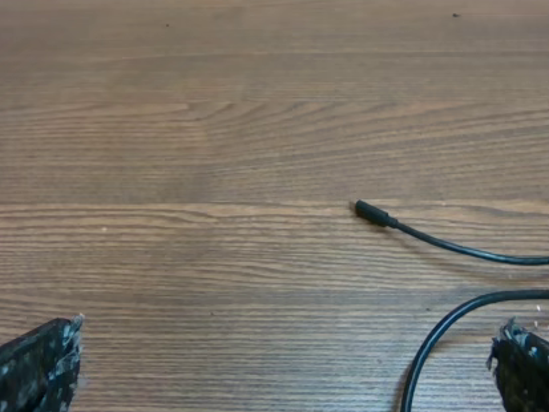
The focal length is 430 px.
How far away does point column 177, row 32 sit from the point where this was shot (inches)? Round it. 19
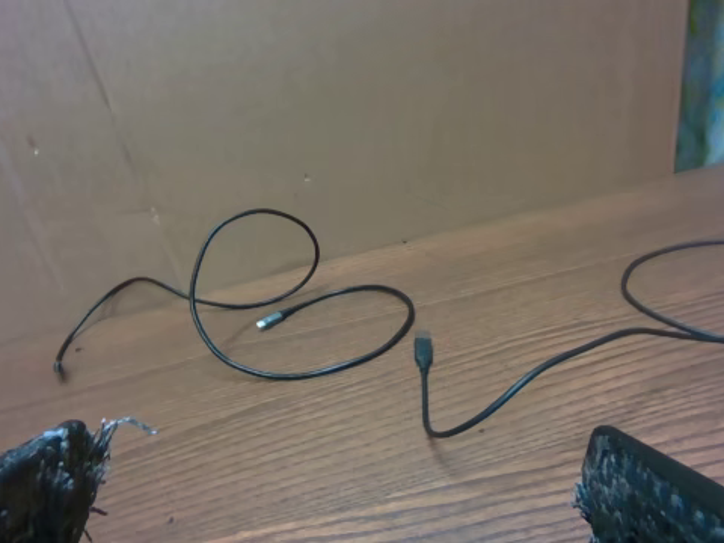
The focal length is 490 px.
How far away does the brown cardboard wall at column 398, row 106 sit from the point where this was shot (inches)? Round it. 23
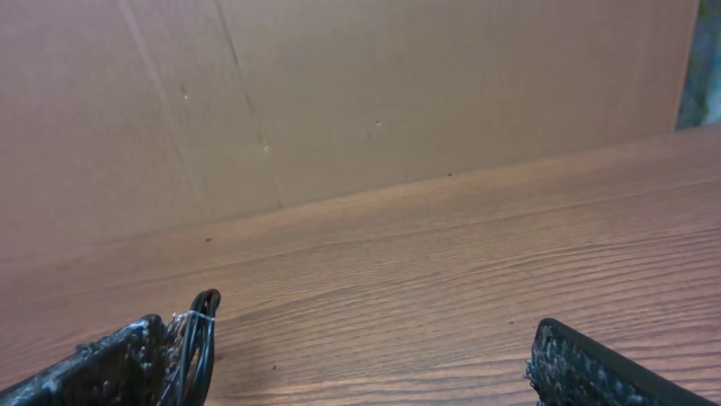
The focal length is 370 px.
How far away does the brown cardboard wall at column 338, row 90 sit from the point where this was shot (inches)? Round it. 23
